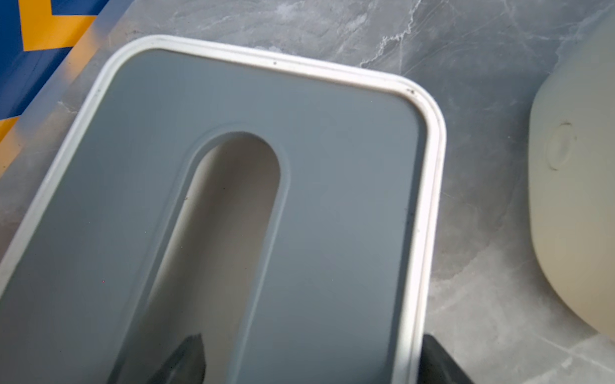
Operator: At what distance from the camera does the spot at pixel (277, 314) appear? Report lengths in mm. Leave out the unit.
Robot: 95
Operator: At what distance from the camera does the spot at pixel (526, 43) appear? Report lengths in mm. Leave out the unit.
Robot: 176
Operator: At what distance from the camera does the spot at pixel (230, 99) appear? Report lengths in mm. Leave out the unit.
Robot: 117
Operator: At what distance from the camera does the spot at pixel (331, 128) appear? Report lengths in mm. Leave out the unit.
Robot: 111
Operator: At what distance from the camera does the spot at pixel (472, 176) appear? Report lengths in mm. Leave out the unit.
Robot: 160
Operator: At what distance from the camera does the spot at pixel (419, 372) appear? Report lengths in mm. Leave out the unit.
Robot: 93
